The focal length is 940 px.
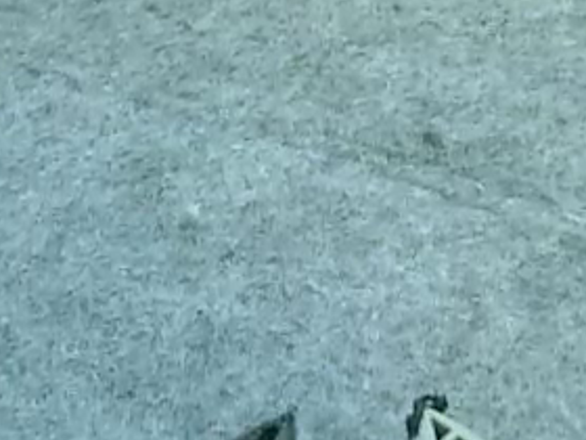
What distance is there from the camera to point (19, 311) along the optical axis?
0.23 metres

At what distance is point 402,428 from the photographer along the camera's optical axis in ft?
0.63

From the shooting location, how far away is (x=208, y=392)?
0.681 ft

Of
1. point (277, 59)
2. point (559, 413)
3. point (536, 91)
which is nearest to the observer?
point (559, 413)

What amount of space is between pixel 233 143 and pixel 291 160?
0.059ft

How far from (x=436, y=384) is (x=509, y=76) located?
8.8cm

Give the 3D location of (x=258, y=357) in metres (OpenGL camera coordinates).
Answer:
(-0.008, -0.031, -0.210)

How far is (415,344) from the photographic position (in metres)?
0.20

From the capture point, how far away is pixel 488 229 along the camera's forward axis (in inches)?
8.47

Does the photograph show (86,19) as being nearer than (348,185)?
No

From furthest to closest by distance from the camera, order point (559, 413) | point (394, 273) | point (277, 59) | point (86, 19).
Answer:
point (86, 19), point (277, 59), point (394, 273), point (559, 413)

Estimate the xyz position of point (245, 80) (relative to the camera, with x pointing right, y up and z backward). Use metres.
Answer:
(-0.013, 0.038, -0.263)

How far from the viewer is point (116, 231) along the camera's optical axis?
242 mm

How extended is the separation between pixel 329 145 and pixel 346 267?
38 millimetres

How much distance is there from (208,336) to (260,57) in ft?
0.29

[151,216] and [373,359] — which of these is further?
[151,216]

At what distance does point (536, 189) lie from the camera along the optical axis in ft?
0.72

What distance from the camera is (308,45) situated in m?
0.27

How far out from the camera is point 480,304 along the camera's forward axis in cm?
20.4

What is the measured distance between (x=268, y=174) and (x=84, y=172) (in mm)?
52

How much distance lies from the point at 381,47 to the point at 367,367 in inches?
3.81

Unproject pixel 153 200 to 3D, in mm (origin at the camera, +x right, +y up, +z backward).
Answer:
(-36, 5, -245)
